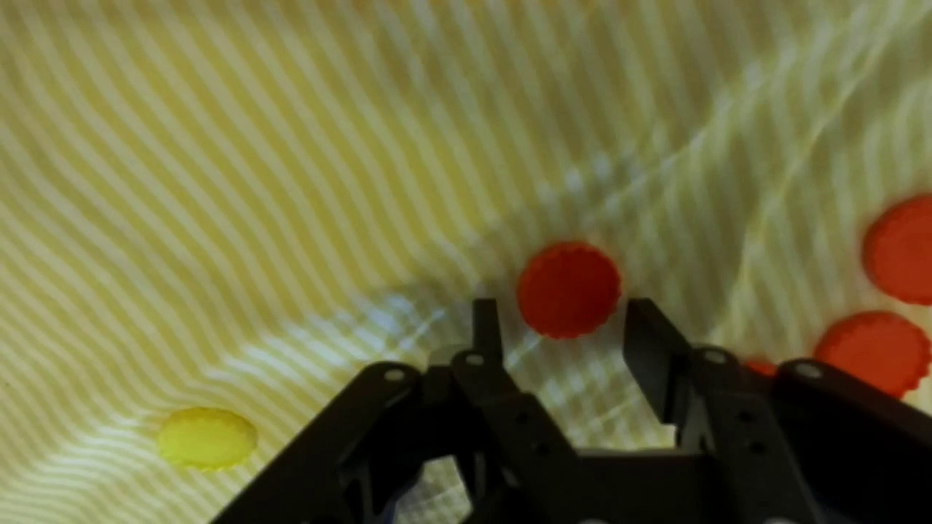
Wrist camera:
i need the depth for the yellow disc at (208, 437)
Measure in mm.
190 mm.
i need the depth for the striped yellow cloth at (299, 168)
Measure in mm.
146 mm.
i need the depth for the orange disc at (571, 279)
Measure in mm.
160 mm.
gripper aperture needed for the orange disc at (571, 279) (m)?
0.031 m.
